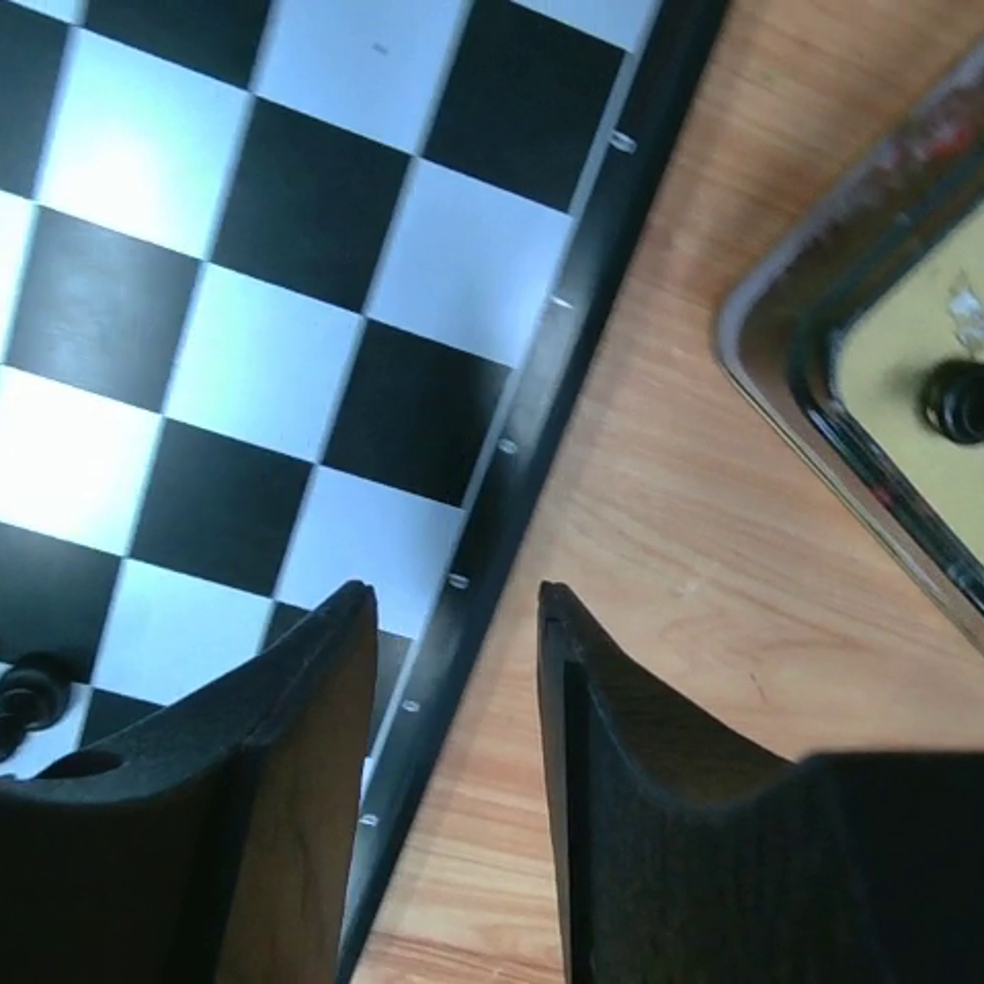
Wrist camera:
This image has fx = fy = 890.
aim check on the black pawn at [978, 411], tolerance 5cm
Nope.
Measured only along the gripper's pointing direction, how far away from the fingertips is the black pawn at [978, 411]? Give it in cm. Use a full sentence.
The forward offset of the black pawn at [978, 411] from the gripper's fingertips along the gripper's pointing direction is 5.9cm.
